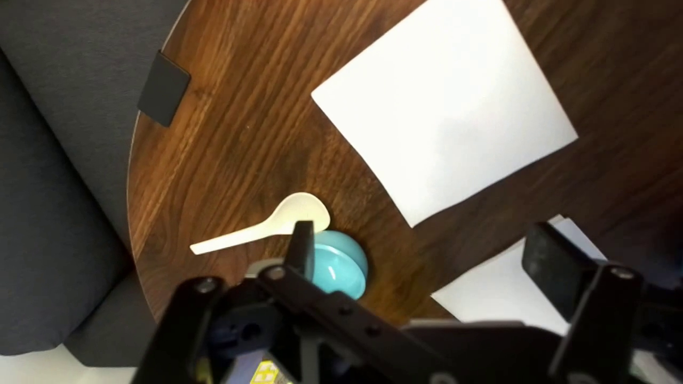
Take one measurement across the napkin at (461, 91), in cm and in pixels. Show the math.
Real size ≈ 12.2 cm
Endpoints: (356, 150), (531, 53)
Apparent size = √((531 − 356)² + (150 − 53)²) = 200 px
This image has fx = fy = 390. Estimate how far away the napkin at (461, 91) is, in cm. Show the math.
Depth = focal length × real size ÷ apparent size = 390 × 12.2 ÷ 200 = 23.8 cm
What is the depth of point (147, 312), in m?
1.263
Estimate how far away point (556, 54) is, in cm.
22.3
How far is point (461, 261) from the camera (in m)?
0.306
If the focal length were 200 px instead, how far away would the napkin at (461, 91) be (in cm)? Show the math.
Depth = focal length × real size ÷ apparent size = 200 × 12.2 ÷ 200 = 12.2 cm
